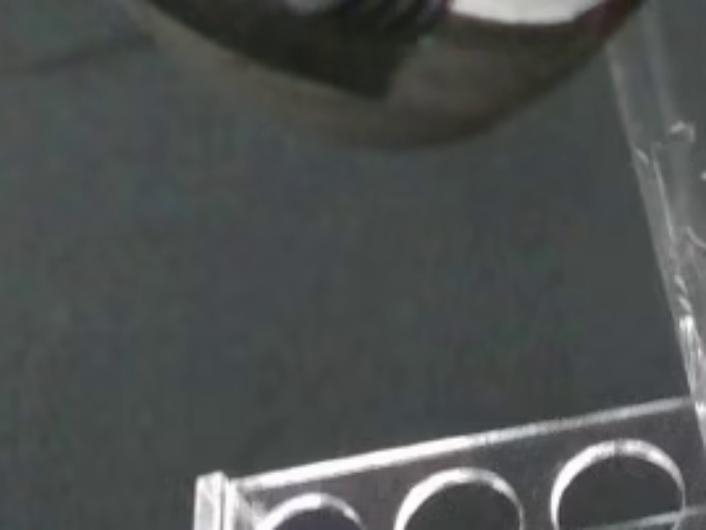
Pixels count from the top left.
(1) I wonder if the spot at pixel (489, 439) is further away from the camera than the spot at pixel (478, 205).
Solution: No.
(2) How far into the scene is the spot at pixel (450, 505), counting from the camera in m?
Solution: 0.307 m.
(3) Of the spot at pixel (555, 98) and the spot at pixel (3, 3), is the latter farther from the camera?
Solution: Yes.
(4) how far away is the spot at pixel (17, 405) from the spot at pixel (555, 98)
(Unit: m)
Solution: 0.143 m.
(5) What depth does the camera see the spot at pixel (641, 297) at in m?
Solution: 0.333 m.
